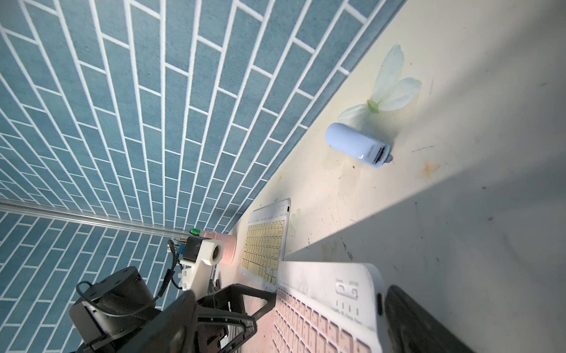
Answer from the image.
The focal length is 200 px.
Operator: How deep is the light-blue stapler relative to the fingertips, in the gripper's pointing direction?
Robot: approximately 11.8 centimetres
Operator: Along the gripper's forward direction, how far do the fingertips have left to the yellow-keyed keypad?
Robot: approximately 25.7 centimetres
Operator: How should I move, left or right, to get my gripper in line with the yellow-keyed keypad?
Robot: left
